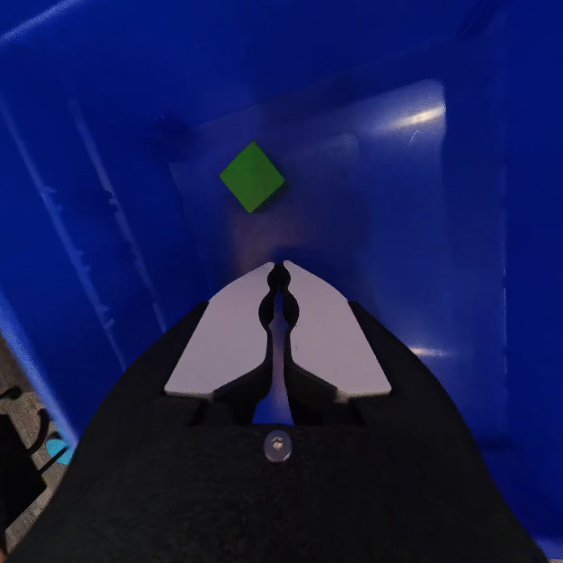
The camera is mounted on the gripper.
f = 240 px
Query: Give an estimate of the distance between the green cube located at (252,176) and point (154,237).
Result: 6.2 centimetres
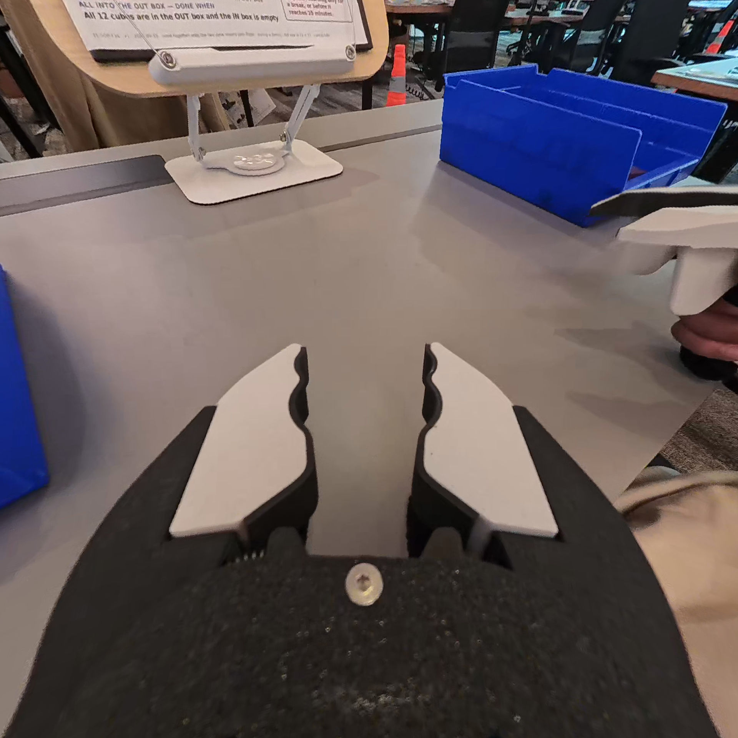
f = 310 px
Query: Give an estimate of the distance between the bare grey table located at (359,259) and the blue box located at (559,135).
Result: 27.3 centimetres
